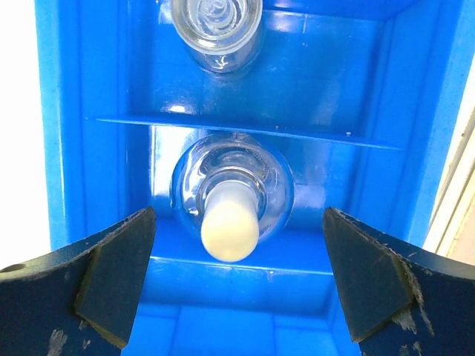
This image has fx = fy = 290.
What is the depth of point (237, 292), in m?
0.254
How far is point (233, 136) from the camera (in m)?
0.176
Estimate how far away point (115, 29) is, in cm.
18.6
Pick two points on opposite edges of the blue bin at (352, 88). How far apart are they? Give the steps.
Physical span ≈ 20.2 cm
Opposite edges: (47, 178), (439, 178)
Span in the image = 439 - 47 = 392 px
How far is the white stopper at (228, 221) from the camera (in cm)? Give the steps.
Physical span ≈ 2.5 cm
Opposite edges: (203, 221), (257, 221)
Span in the image = 257 - 203 = 54 px
Distance from the camera = focal length * physical span / span in the image = 290 * 2.5 / 54 = 13.4 cm
